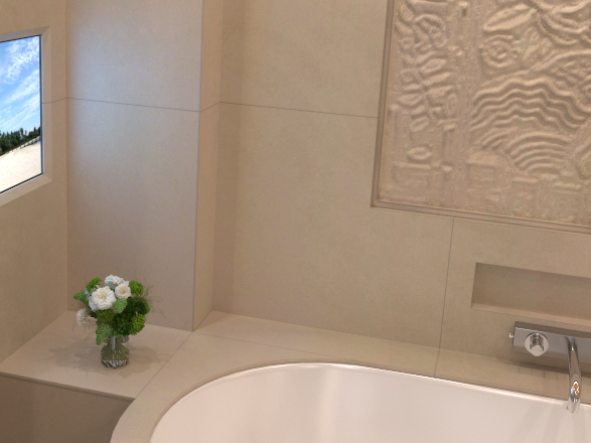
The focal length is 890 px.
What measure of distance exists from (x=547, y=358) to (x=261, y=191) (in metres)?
0.85

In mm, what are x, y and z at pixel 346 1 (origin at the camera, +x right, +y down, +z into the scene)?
(128, -547, 2202)

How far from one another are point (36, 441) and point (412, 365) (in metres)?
0.94

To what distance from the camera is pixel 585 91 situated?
2.16 metres

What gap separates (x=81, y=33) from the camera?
2.24 meters

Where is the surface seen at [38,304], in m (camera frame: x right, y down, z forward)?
(-0.67, 0.22, 2.31)

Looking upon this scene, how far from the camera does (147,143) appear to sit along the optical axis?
2.28 m

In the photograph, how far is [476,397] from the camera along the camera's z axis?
2.24 meters

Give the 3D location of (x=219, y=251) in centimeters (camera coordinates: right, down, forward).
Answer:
(-21, 8, 248)

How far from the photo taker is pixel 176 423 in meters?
2.06

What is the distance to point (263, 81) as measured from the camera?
2314mm

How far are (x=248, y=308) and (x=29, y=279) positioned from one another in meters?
0.61

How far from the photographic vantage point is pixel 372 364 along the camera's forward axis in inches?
90.5

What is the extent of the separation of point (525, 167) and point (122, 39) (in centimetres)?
106

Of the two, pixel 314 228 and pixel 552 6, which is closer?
pixel 552 6

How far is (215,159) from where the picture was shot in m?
2.39

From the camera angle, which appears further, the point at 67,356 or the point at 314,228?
the point at 314,228

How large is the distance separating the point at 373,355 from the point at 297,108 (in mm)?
669

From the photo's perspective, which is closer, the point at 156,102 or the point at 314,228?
the point at 156,102

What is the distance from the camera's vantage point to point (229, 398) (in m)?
2.21

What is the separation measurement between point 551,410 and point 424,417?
11.9 inches
